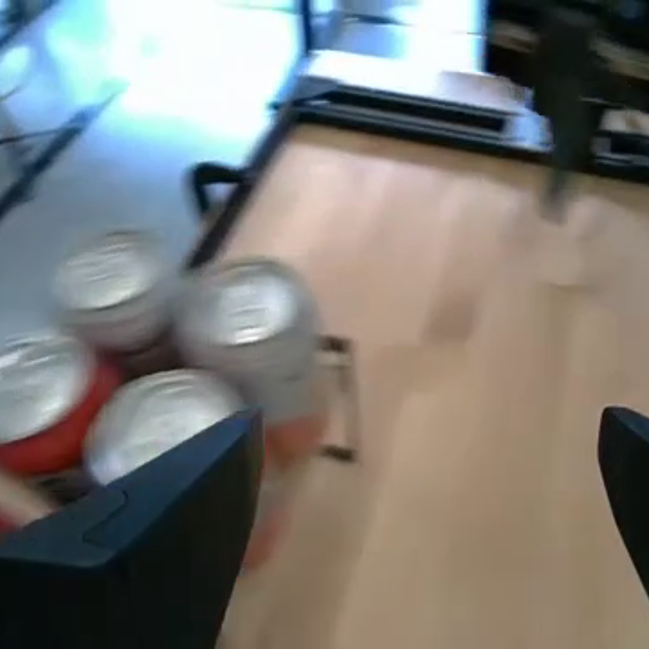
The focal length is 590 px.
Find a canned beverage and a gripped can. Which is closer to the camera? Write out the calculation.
Canned beverage: at (38, 393), depth ≈ 24.2 cm
Gripped can: at (116, 276), depth ≈ 27.4 cm
Comparison: 24.2 < 27.4
Answer: canned beverage
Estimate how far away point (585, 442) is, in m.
0.514
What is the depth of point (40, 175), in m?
2.005
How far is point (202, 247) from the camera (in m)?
0.632
